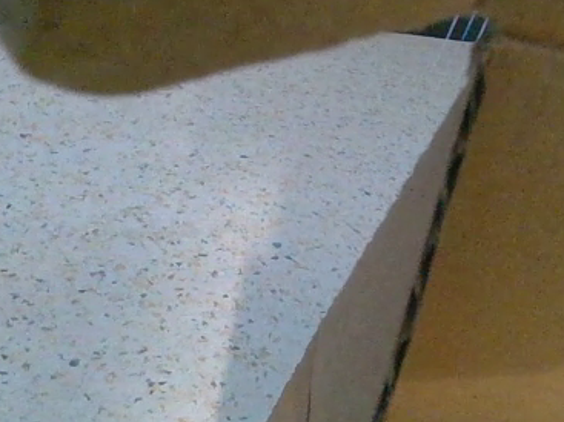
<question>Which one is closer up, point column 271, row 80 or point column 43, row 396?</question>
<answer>point column 43, row 396</answer>
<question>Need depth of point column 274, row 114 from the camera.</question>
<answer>15.0 in</answer>
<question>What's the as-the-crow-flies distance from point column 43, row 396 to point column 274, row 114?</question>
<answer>9.1 in</answer>
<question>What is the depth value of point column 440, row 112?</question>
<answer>17.7 in</answer>
